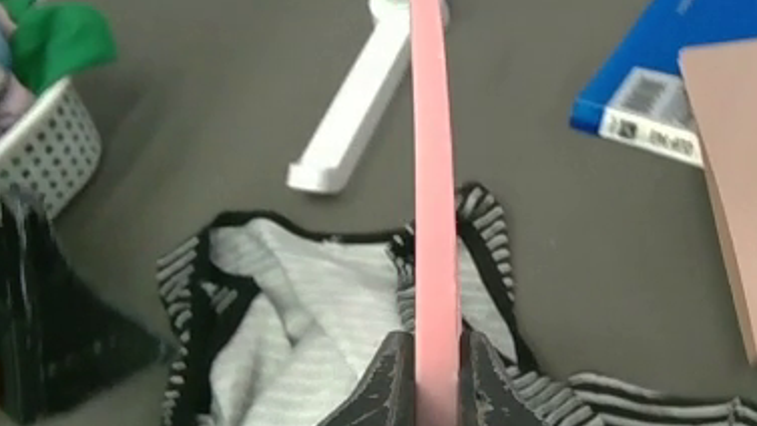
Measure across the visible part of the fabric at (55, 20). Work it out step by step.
True size ≈ 5.6 cm
Edge pixels: (11, 42), (87, 6)
Apparent size = √((87 - 11)² + (42 - 6)²) = 84 px
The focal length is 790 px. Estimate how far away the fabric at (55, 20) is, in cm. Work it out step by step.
Distance from the camera = focal length × true size / apparent size = 790 × 5.6 / 84 = 52.7 cm
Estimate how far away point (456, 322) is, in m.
0.130
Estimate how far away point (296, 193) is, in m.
0.539
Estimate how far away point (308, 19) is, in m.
0.658
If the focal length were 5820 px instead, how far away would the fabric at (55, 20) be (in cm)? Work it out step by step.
Distance from the camera = focal length × true size / apparent size = 5820 × 5.6 / 84 = 388.0 cm
